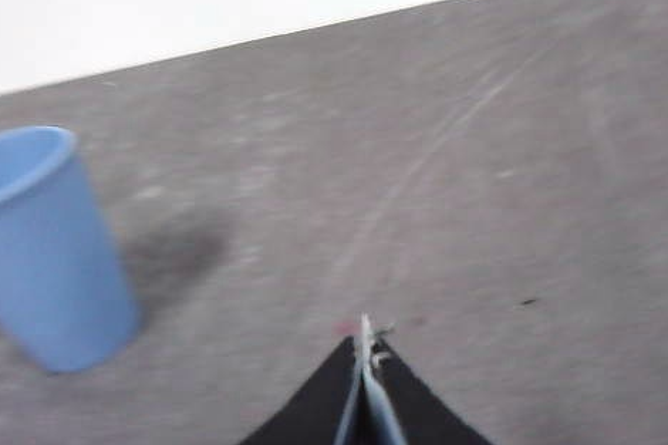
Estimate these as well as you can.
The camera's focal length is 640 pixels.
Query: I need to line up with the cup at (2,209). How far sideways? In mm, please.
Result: left 152
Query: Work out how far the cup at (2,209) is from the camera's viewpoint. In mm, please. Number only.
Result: 270
